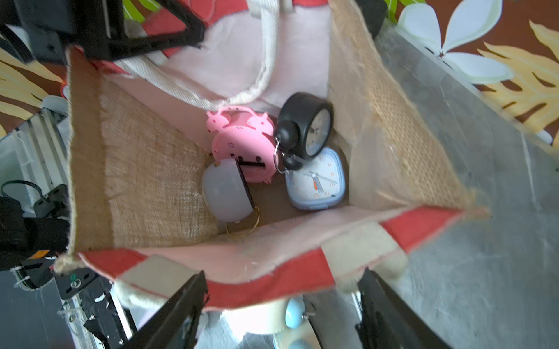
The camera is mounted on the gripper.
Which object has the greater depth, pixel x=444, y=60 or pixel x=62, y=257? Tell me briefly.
I'd go with pixel x=444, y=60.
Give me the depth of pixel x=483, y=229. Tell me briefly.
About 30.7 cm from the camera.
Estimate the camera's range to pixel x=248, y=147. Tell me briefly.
It's 29.7 cm away.
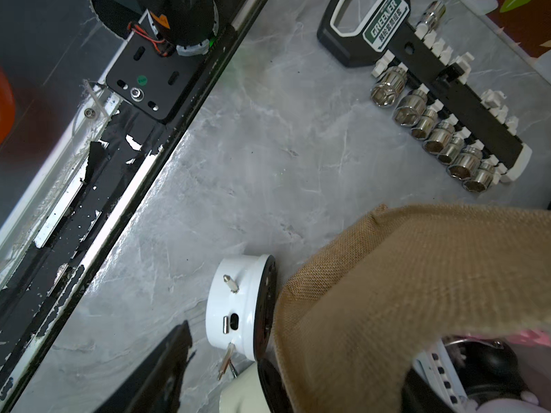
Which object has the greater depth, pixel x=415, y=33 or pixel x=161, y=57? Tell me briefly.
I'd go with pixel x=415, y=33.
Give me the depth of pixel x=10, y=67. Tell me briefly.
About 21.7 cm from the camera.
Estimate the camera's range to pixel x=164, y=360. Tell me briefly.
It's 7.2 cm away.
